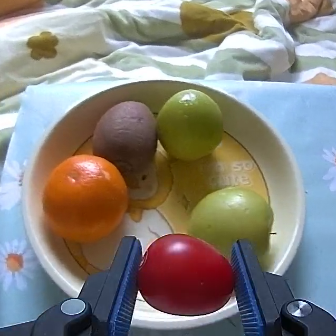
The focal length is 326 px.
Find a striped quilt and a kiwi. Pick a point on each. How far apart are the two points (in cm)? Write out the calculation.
Striped quilt: pixel (110, 16), depth ≈ 62.6 cm
Kiwi: pixel (125, 137), depth ≈ 22.7 cm
Offset in the image plane ≈ 31.7 cm
Depth offset = 62.6 − 22.7 = 39.9 cm
Straight-line distance = √(offset in the image plane² + depth offset²) = √(31.7² + 39.9²) = 51.0 cm
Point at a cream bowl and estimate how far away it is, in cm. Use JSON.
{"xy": [282, 158], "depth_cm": 24.4}
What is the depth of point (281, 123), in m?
0.308
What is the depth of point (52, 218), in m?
0.186
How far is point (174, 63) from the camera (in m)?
0.604
